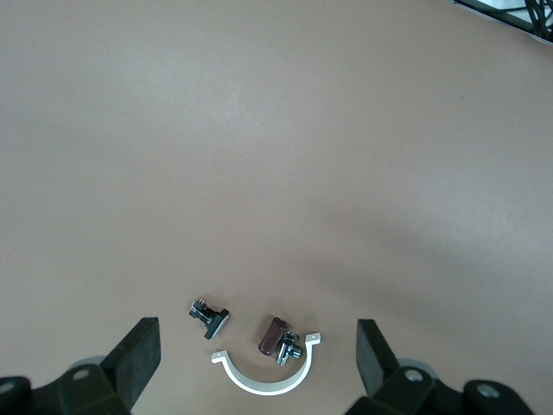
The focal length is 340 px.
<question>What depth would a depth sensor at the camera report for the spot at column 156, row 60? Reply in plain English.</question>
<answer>Depth: 546 mm.</answer>
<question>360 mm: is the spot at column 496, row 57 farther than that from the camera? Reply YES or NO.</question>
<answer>YES</answer>
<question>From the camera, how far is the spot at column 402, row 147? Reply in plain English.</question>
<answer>I'd say 540 mm.</answer>
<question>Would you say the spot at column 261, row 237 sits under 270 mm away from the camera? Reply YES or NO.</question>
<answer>NO</answer>
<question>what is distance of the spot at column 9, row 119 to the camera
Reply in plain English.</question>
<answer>Around 577 mm.</answer>
